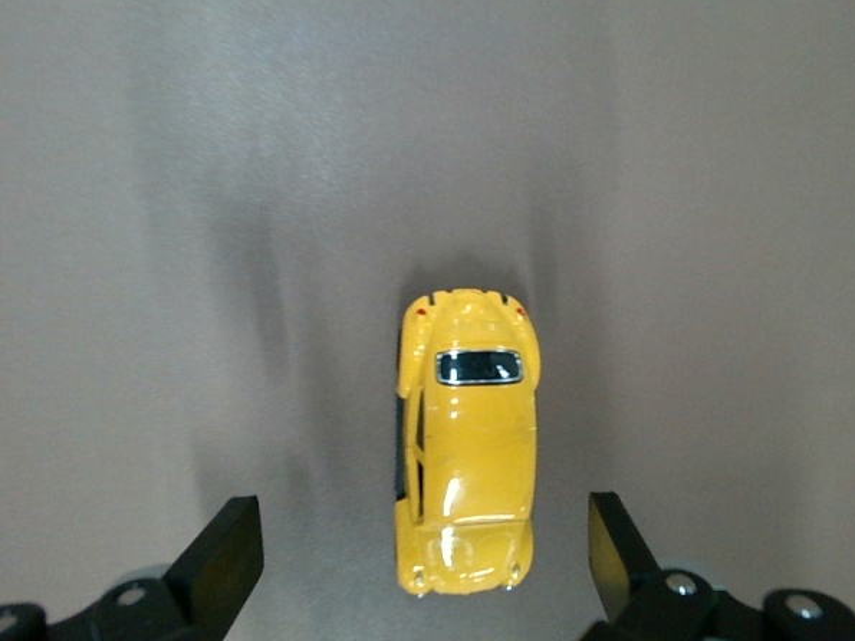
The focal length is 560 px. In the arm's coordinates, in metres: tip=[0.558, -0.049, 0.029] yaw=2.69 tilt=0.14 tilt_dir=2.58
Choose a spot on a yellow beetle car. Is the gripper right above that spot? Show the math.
Yellow beetle car: pixel (467, 342)
Going straight down, the gripper lands at: (423, 482)
Offset right in the picture ≈ 0.015 m
Offset up in the picture ≈ 0.043 m
Picture right, in the arm's axes = (cos(yaw), sin(yaw)) = (cos(2.69), sin(2.69)) = (-0.900, 0.436)
Picture up, in the arm's axes = (-sin(yaw), cos(yaw)) = (-0.436, -0.900)
Move = offset right × picture right + offset up × picture up = 0.015 × (-0.900, 0.436) + 0.043 × (-0.436, -0.900) = (-0.032, -0.032) m
Goal = tip + move = (0.558, -0.049) + (-0.032, -0.032) = (0.526, -0.081) m
Distance to move = √((-0.032)² + (-0.032)²) = 0.045 m
Lined up (within 0.02 m)? 0.045 ≥ 0.02, so no
